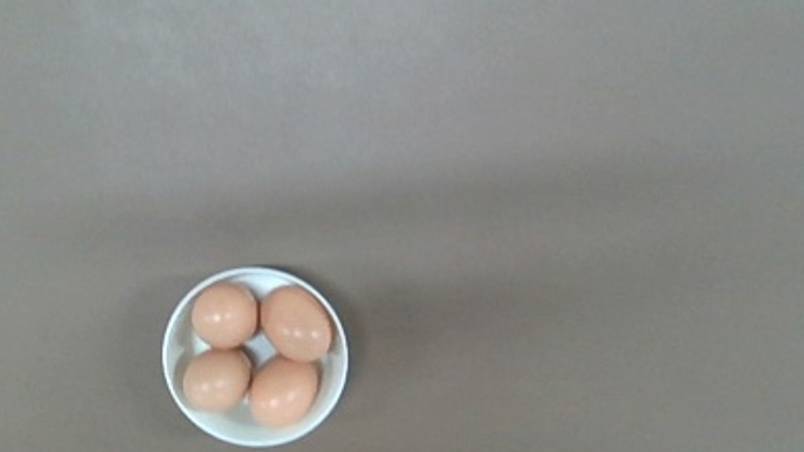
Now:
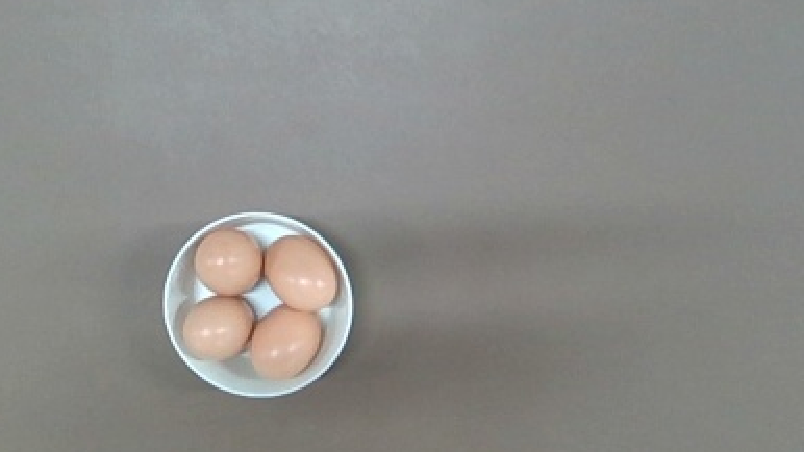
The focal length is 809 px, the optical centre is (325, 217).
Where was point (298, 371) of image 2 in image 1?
[297, 418]
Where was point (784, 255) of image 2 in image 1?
[768, 284]
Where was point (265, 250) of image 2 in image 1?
[260, 304]
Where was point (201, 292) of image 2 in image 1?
[199, 345]
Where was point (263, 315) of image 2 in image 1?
[261, 365]
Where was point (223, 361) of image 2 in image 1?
[224, 412]
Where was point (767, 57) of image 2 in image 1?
[747, 93]
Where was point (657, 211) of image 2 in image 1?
[643, 247]
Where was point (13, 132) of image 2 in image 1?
[7, 192]
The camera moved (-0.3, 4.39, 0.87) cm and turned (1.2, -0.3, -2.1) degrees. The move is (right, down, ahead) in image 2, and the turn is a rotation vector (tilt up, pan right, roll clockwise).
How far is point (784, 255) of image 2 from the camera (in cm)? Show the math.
Same point in image 1: (768, 284)
Lens distortion: small
With the camera's turn undone = (768, 284) rotated by (-1.2, 0.3, 2.1) degrees = (771, 318)
Disparity in y = 318 - 255 = 63 px
Pixels from centre = 318 - 217 = 101 px
Depth = (focal length * move down - pixels from centre * move ahead) / disparity = (809 * 4.39 - 101 * 0.87) / 63 = (3551.51 - 87.87) / 63 = 3463.64 / 63 = 55.0 cm
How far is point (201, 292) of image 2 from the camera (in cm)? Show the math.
Same point in image 1: (199, 345)
Lens distortion: small
With the camera's turn undone = (199, 345) rotated by (-1.2, 0.3, 2.1) degrees = (198, 358)
Disparity in y = 358 - 292 = 66 px
Pixels from centre = 358 - 217 = 141 px
Depth = (focal length * move down - pixels from centre * move ahead) / disparity = (809 * 4.39 - 141 * 0.87) / 66 = (3551.51 - 122.67) / 66 = 3428.84 / 66 = 52.0 cm
